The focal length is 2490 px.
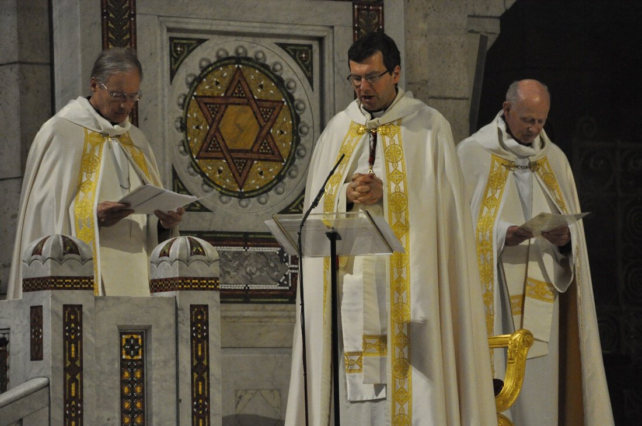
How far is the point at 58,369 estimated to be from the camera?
32.5ft

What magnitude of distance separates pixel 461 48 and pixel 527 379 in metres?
3.85

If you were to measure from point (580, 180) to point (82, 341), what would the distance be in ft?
32.8

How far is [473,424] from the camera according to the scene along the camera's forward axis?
11258 millimetres

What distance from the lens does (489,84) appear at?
19844 millimetres

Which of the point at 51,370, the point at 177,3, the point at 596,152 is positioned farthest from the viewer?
the point at 596,152

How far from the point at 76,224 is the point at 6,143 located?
2492mm

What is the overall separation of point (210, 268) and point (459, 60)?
21.6ft

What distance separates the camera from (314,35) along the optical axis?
1622 cm

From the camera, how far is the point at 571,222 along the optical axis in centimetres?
1302

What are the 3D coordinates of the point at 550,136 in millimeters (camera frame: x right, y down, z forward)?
(1808, -604, 19578)

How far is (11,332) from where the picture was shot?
405 inches

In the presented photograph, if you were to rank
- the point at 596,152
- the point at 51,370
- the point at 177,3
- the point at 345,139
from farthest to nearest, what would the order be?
the point at 596,152
the point at 177,3
the point at 345,139
the point at 51,370

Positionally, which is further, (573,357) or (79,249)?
(573,357)

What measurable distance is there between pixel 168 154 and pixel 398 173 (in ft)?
12.7

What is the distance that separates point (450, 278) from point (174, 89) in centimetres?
428

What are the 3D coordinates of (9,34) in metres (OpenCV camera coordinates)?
(-1.94, -1.11, 15.44)

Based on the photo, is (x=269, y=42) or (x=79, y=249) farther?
(x=269, y=42)

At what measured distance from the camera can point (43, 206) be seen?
13047 millimetres

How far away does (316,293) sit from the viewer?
11859mm

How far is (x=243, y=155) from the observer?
625 inches

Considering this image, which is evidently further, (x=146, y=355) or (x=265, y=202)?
(x=265, y=202)

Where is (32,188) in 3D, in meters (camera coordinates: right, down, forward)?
(-1.52, -0.13, 13.16)
